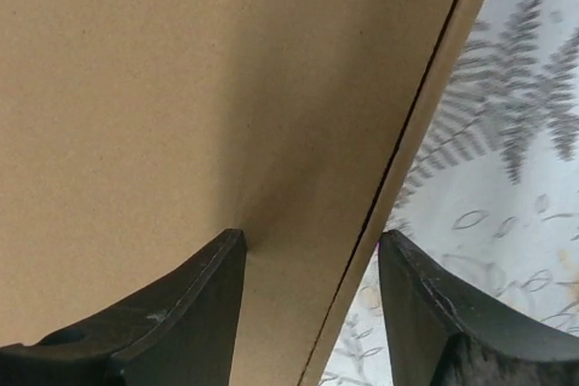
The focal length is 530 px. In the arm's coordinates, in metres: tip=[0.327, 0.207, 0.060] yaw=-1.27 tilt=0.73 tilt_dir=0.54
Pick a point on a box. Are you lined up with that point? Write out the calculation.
Box: pixel (124, 65)
Where the gripper would land if lowered straight down: (309, 242)
Gap right in the picture ≈ -0.052 m
Gap up in the picture ≈ 0.050 m
Picture right, in the arm's axes = (cos(yaw), sin(yaw)) = (cos(-1.27), sin(-1.27)) = (0.296, -0.955)
Picture up, in the arm's axes = (-sin(yaw), cos(yaw)) = (0.955, 0.296)
Move = gap right * picture right + gap up * picture up = -0.052 * (0.296, -0.955) + 0.050 * (0.955, 0.296) = (0.032, 0.064) m
New position = tip + move = (0.327, 0.207) + (0.032, 0.064) = (0.359, 0.271) m
Distance to move = sqrt(0.032^2 + 0.064^2) = 0.072 m
Lined up (within 0.02 m)? 0.072 >= 0.02, so no
